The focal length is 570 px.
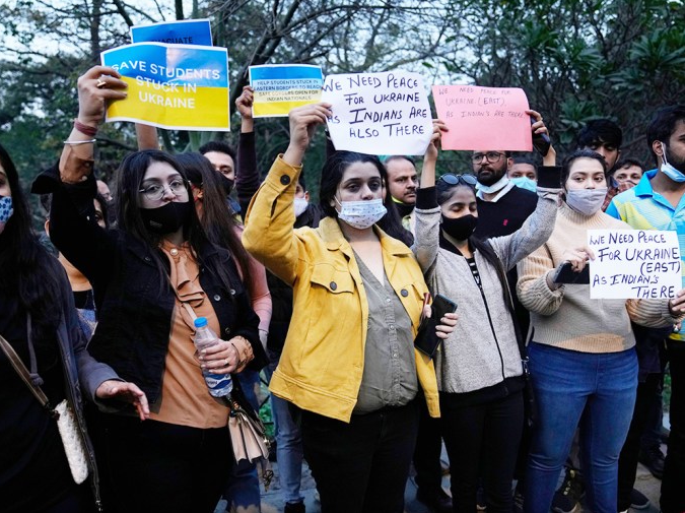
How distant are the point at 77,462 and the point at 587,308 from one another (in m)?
2.50

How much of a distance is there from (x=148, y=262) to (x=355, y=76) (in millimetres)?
1205

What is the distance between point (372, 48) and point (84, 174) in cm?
1039

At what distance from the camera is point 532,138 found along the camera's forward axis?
3005mm

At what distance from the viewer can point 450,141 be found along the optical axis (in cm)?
285

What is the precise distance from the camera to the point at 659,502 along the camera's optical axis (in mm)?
3685

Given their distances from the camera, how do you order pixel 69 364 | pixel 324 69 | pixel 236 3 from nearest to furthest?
1. pixel 69 364
2. pixel 236 3
3. pixel 324 69

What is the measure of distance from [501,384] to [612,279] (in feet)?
2.51

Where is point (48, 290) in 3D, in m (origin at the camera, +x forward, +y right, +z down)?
(2.02, -1.05, 0.12)

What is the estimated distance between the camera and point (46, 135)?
14634 millimetres

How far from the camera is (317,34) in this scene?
994cm

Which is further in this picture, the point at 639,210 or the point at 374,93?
the point at 639,210

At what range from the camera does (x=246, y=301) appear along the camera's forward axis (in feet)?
8.48

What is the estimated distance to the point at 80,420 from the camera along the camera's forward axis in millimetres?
2060

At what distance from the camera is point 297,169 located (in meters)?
2.32

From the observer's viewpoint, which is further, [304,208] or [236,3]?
[236,3]

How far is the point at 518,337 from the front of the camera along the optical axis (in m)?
3.01

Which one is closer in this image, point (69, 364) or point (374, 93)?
point (69, 364)

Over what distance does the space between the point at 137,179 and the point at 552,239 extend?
7.10ft

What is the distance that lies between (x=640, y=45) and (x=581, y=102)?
0.86 m

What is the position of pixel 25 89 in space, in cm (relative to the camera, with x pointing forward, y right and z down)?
(1562, -874, -459)

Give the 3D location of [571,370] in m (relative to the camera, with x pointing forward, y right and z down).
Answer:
(3.02, 1.22, 0.61)

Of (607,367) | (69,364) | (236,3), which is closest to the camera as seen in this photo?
(69,364)
